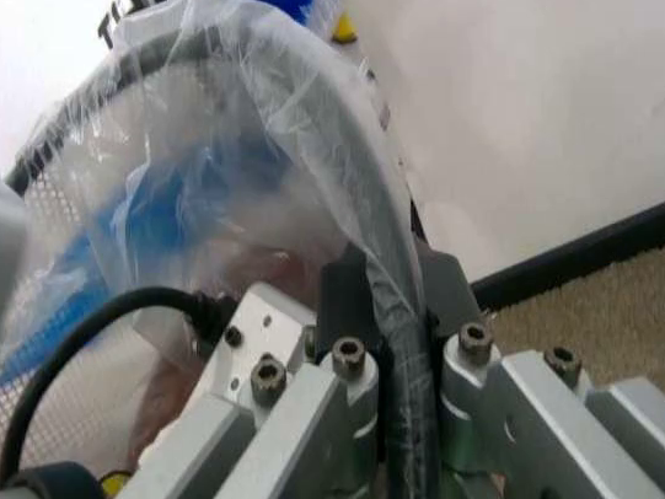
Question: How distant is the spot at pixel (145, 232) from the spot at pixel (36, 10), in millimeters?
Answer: 300 millimeters

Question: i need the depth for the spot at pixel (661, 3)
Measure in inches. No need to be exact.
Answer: 13 inches

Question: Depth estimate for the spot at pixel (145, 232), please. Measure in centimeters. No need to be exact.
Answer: 17 centimeters

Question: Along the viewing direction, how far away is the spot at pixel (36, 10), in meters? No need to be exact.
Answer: 0.35 meters

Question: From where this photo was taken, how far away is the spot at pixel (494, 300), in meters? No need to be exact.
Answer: 0.52 meters

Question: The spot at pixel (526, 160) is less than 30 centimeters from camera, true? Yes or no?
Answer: No

